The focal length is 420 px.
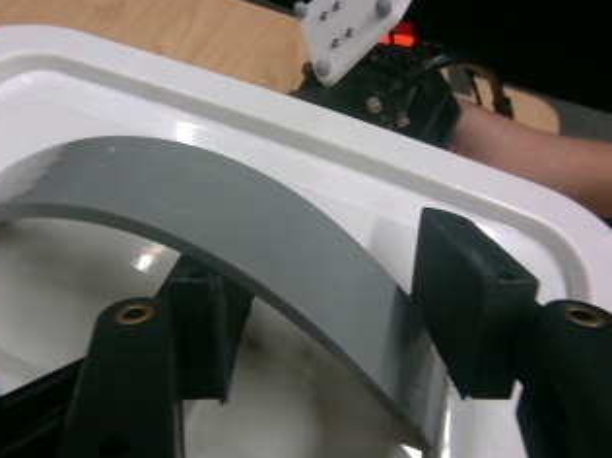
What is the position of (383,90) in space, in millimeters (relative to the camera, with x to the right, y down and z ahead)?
(35, -62, 189)

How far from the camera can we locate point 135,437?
0.143ft

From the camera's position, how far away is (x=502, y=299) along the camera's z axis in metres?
0.069

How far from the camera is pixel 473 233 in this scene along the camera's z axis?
85 mm

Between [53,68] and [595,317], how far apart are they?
0.630 ft

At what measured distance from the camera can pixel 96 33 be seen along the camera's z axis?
0.359m

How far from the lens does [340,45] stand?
18.4 centimetres

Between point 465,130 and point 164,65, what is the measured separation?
17.3cm

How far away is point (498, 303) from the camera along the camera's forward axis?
69 millimetres

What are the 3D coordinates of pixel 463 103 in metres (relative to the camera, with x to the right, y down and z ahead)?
(0.094, -0.075, 0.254)

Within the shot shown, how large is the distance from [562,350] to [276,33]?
0.395 meters

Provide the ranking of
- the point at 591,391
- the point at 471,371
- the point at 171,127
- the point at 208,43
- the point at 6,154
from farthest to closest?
the point at 208,43, the point at 171,127, the point at 6,154, the point at 471,371, the point at 591,391

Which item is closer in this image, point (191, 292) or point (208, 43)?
point (191, 292)

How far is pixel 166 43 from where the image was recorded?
0.364 meters

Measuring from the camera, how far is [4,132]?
13.6 centimetres

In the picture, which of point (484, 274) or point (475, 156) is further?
point (475, 156)

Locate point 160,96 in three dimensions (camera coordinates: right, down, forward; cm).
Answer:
(-5.8, -5.3, 16.7)

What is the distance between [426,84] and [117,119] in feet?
0.458

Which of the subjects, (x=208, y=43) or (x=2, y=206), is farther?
(x=208, y=43)

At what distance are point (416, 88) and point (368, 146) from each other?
69mm

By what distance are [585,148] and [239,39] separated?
288 millimetres

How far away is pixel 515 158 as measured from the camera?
252mm

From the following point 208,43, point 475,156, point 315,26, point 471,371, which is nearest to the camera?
point 471,371
